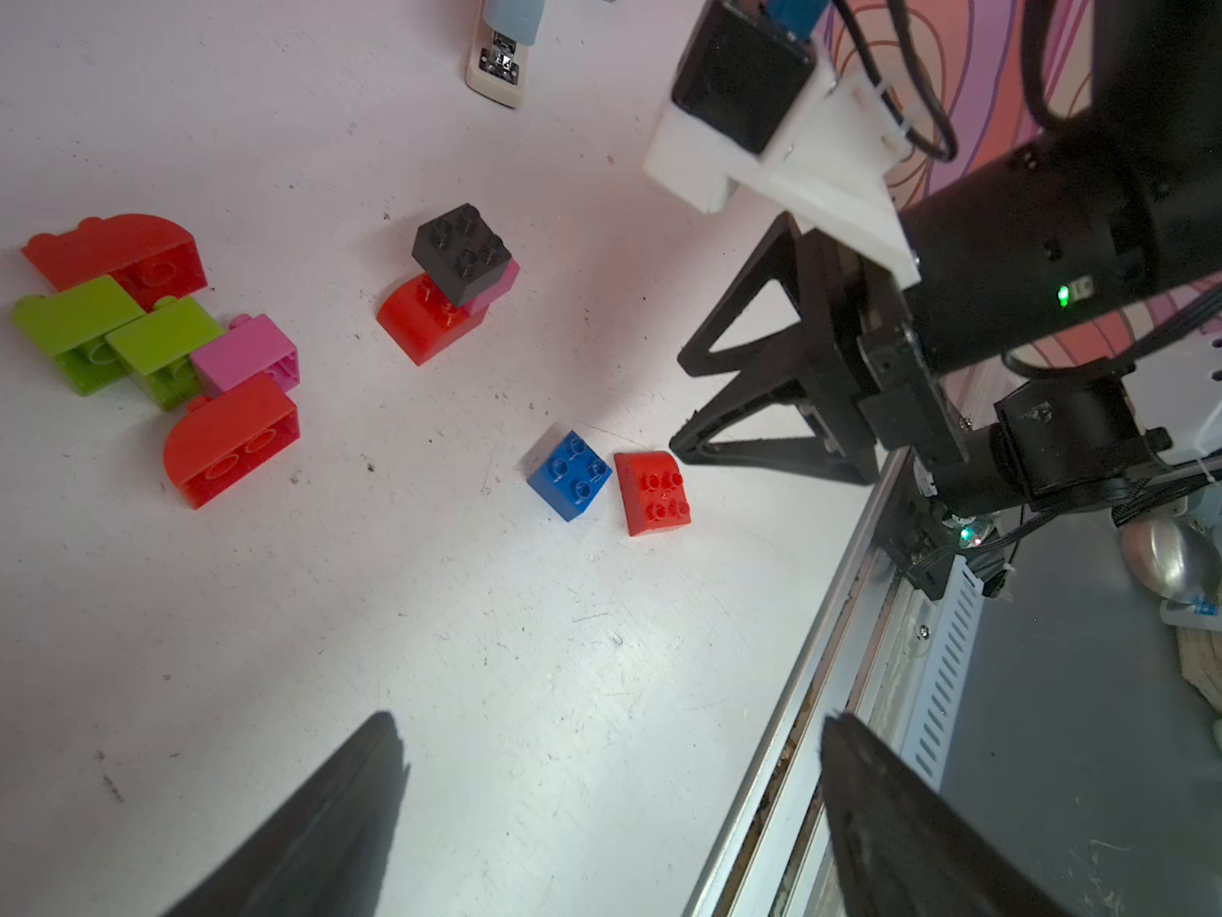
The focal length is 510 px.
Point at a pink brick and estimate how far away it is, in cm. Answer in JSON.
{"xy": [254, 348], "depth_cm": 20.5}
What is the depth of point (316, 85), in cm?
29.6
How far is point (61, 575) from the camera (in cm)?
18.1
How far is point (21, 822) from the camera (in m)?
0.159
